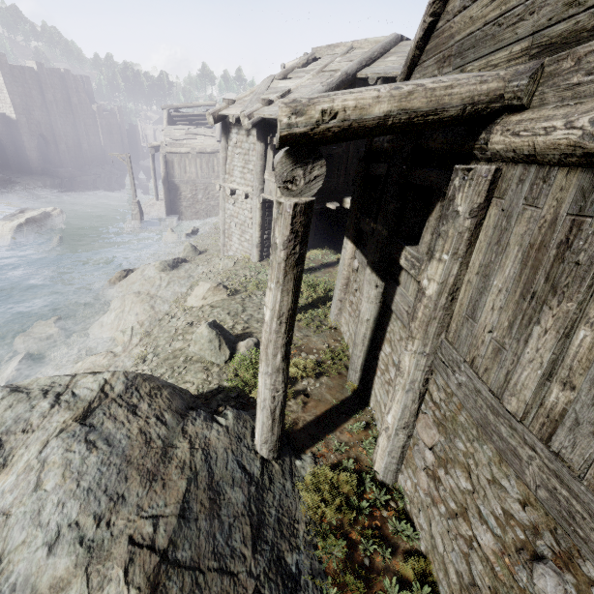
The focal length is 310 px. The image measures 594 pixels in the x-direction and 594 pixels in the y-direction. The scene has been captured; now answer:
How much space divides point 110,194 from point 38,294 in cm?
2982

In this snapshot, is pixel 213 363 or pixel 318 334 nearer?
pixel 213 363

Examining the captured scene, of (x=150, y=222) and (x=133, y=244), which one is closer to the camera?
(x=133, y=244)

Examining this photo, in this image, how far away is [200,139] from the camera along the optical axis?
87.0 feet

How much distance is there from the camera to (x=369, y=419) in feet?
20.4

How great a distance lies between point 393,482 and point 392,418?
1.24m

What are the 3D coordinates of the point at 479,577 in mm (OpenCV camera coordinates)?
(1828, 2802, 3113)

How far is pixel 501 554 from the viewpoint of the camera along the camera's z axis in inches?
112

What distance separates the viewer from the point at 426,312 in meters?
3.83

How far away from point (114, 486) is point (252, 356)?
3.92m

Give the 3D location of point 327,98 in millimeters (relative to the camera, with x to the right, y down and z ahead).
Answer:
(289, -1877, 2892)

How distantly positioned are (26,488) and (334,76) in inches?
493

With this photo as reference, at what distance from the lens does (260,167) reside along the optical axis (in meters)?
12.3

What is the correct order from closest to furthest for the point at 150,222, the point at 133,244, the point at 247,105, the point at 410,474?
the point at 410,474, the point at 247,105, the point at 133,244, the point at 150,222

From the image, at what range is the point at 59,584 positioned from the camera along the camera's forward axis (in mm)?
2774

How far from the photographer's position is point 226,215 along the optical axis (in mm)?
14901

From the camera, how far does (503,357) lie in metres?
2.90

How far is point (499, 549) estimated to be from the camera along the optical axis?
9.42 ft

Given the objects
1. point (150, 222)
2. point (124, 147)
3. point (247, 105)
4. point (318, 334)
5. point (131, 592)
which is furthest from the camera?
point (124, 147)

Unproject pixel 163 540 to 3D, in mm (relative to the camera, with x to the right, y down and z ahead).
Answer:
(-1383, 2531, 3277)

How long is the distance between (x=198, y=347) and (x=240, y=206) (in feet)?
27.5

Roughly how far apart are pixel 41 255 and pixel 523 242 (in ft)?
82.6

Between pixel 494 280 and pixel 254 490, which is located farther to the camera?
pixel 254 490
